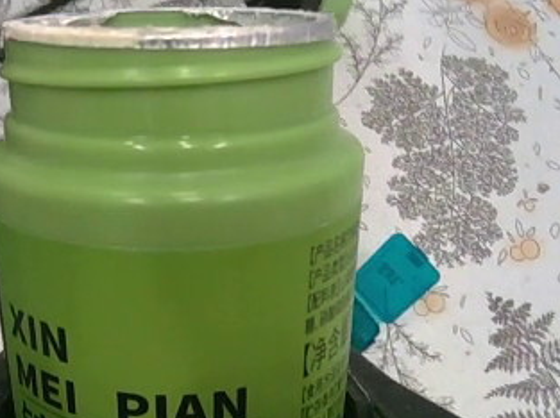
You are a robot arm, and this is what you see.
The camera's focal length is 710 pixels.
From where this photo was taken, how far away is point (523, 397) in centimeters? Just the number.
34.6
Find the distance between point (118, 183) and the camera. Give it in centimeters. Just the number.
7.1
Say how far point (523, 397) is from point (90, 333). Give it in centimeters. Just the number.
31.3
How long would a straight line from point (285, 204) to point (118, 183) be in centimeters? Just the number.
1.8
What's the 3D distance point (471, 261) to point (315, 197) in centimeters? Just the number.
31.1
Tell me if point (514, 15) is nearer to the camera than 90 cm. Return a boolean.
True
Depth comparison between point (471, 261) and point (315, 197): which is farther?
point (471, 261)
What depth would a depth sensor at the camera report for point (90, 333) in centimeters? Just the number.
7.5
